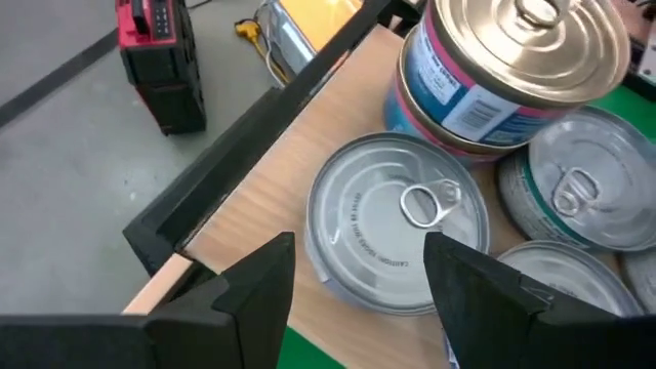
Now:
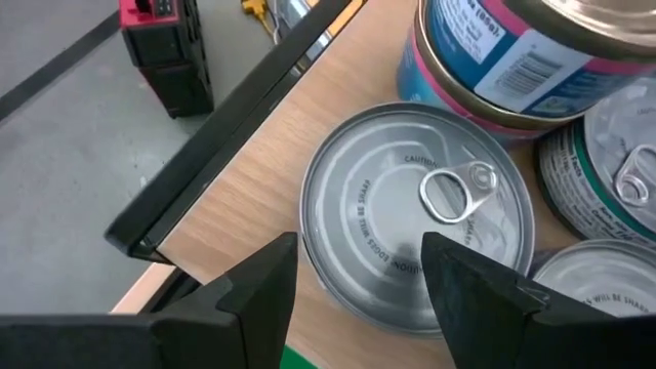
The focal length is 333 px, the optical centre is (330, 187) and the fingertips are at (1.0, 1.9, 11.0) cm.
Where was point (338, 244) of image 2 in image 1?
[336, 244]
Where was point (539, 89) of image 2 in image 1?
[488, 125]
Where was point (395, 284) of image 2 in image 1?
[381, 275]
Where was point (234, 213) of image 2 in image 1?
[249, 220]
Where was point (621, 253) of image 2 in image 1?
[558, 252]
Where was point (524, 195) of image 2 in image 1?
[481, 206]
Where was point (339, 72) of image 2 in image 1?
[335, 105]
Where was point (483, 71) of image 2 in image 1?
[447, 110]
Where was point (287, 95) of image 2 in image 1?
[292, 124]
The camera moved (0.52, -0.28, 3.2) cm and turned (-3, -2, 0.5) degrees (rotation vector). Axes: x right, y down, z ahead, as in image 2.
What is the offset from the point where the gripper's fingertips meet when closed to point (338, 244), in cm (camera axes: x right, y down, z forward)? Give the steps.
In image 1: (336, 244)
Lens distortion: small
Corrected for the turn = (336, 244) rotated by (3, 2, -0.5) degrees = (348, 226)
Disparity in y = 226 - 244 = -18 px
Pixels from centre = 226 - 187 = 39 px
Depth = (focal length * move down - pixels from centre * move ahead) / disparity = (333 * (-0.28) - 39 * 3.2) / (-18) = (-93.24 - 124.8) / (-18) = -218.04 / (-18) = 12.1 cm
Right of the camera = (x - centre x) * depth / focal length = (338 - 330) * 12.1 / 333 = 0.3 cm
Down from the camera = (y - centre y) * depth / focal length = (244 - 187) * 12.1 / 333 = 2.1 cm
Offset = (right, down, depth) - fingertips = (0.3, 2.1, 12.1) - (1.0, 1.9, 11.0) = (-0.7, 0.2, 1.1) cm
Between the fingers? maybe
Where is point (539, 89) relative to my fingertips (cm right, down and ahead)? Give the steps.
In image 1: (488, 125)
Lens distortion: small
Corrected for the turn = (488, 125) rotated by (3, 2, -0.5) degrees = (504, 104)
Disparity in x = 504 - 539 = -35 px
Pixels from centre = 504 - 330 = 174 px
Depth = (focal length * move right - pixels from centre * move ahead) / disparity = (333 * 0.52 - 174 * 3.2) / (-35) = (173.16 - 556.8) / (-35) = -383.64 / (-35) = 11.0 cm
Right of the camera = (x - centre x) * depth / focal length = (539 - 330) * 11.0 / 333 = 6.9 cm
Down from the camera = (y - centre y) * depth / focal length = (89 - 187) * 11.0 / 333 = -3.2 cm
Offset = (right, down, depth) - fingertips = (6.9, -3.2, 11.0) - (1.0, 1.9, 11.0) = (5.9, -5.1, 0.0) cm
Between the fingers? no
